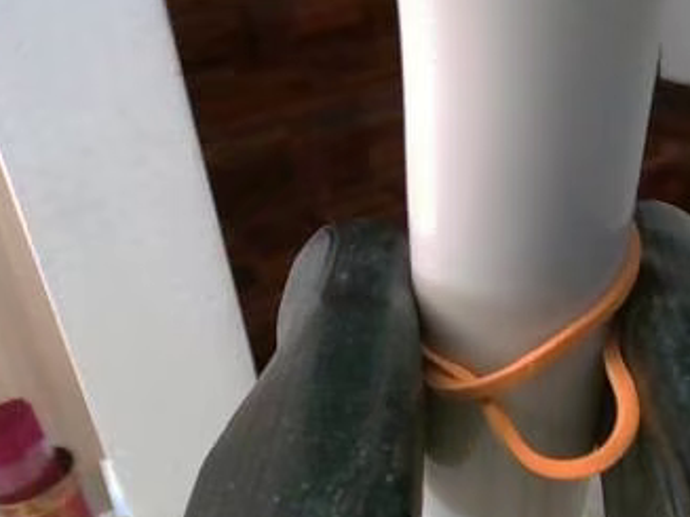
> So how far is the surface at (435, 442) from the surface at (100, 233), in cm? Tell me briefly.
Best guess: 64.7 cm.
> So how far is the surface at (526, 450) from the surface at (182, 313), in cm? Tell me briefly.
Best guess: 69.5 cm.
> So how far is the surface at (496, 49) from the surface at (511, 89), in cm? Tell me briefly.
Best guess: 0.3 cm.
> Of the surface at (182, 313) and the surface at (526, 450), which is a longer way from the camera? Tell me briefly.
That's the surface at (182, 313).
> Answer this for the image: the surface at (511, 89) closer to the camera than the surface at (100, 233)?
Yes
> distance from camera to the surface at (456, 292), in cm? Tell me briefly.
The depth is 7.3 cm.
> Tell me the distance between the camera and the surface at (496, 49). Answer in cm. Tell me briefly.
6.1 cm from the camera.
